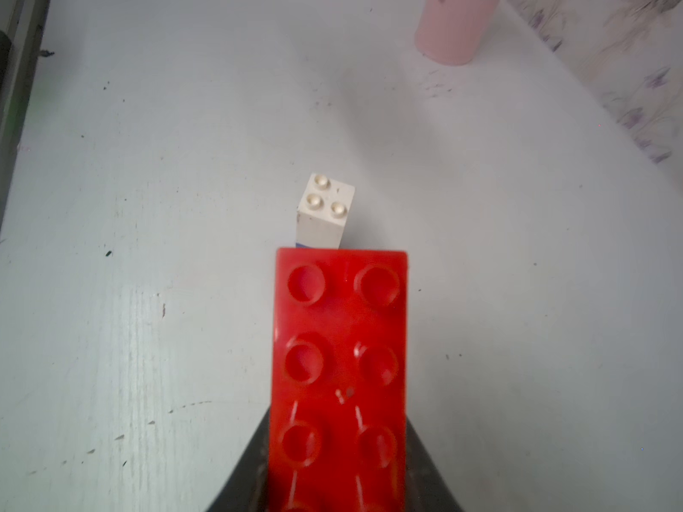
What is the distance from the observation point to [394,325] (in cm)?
6.7

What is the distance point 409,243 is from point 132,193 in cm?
25.7

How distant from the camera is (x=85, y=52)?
323 mm

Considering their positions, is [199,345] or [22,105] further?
[22,105]

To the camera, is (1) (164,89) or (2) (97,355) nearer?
(2) (97,355)

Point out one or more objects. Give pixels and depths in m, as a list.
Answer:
- long red brick (341, 350): 0.066 m

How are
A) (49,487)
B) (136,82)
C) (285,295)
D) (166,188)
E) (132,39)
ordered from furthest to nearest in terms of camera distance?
1. (132,39)
2. (136,82)
3. (166,188)
4. (49,487)
5. (285,295)

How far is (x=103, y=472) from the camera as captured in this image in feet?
0.55

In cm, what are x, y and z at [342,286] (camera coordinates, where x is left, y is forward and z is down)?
(0.0, 6.8, 0.7)

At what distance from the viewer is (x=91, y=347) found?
0.20m

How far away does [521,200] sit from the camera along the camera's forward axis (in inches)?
12.75

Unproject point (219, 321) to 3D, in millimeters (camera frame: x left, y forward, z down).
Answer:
(94, 216, 46)

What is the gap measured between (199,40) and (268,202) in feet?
0.85

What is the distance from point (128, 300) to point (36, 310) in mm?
60

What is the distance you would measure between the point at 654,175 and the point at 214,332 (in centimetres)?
54.7

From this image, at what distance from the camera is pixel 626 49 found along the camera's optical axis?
43.7cm

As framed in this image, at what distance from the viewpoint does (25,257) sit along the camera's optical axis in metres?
0.21

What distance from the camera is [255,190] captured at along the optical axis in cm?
27.3
